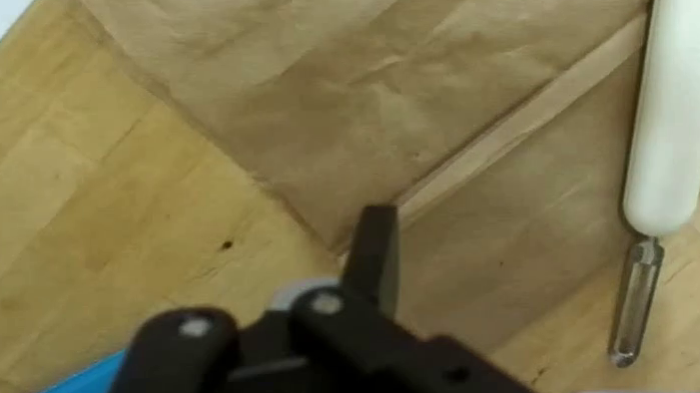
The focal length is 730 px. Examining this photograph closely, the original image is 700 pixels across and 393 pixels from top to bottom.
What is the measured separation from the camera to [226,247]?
276 millimetres

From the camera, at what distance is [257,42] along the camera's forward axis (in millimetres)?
237

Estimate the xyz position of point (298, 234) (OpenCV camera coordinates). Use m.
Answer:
(-0.018, 0.014, 0.277)

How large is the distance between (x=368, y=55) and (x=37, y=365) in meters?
0.167

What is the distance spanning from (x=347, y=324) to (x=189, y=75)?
0.148 meters

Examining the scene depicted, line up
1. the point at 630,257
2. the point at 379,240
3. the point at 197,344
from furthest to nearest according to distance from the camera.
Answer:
the point at 630,257 → the point at 379,240 → the point at 197,344

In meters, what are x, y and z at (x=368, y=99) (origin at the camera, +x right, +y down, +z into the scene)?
(0.007, -0.034, 0.253)

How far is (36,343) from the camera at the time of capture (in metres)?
0.287

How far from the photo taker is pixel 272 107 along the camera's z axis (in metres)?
0.249

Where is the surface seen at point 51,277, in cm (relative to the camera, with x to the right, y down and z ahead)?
(-10.2, 2.8, 27.5)

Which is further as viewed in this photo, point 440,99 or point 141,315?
point 141,315

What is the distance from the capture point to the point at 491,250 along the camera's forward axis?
0.287 metres

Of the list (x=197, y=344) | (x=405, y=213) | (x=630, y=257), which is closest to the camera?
(x=197, y=344)

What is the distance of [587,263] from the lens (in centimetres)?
29.5

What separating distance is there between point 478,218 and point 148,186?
11.9 cm

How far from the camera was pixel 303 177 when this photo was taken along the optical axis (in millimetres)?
264

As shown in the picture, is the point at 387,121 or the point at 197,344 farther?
the point at 387,121

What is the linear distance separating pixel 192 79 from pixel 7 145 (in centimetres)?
6.4

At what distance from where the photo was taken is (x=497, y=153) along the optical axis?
0.264 metres

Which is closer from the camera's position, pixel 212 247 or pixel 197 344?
pixel 197 344

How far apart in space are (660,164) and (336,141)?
0.121 m

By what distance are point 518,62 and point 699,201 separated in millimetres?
105

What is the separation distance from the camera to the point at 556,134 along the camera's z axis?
26.7 cm
